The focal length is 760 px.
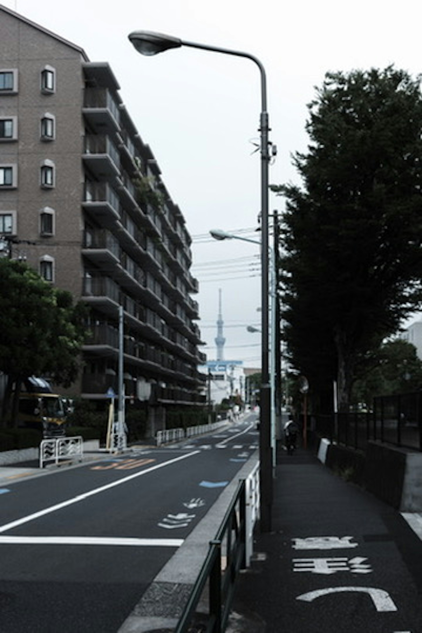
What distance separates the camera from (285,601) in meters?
6.84

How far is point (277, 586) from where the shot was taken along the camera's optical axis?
7.43 meters

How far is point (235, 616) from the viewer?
6.35 meters

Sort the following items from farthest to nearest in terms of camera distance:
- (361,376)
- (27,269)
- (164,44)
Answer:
(361,376) > (27,269) > (164,44)

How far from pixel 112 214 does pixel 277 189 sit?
70.1 ft

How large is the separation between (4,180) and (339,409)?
28523 millimetres

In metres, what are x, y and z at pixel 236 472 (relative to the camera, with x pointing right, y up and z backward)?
(0.80, -4.89, -23.64)

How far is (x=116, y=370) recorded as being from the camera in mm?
55062

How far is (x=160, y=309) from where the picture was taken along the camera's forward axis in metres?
74.4

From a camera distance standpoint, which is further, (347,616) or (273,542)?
(273,542)

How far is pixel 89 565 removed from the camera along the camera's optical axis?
28.7 feet

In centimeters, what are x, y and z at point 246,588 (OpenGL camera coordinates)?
(34, -266, -740)

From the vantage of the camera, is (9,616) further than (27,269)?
No

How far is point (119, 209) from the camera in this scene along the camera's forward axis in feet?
180

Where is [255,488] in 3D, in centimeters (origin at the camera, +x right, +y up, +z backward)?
(68, -266, -1169)

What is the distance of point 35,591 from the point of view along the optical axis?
748 cm

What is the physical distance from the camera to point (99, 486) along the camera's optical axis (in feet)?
62.3

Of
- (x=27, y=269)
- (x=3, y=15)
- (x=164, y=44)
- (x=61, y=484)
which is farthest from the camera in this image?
(x=3, y=15)

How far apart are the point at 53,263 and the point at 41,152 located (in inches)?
299

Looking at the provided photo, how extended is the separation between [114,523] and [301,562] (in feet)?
15.2

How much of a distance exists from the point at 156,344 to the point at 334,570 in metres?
67.6

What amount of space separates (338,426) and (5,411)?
18749 mm
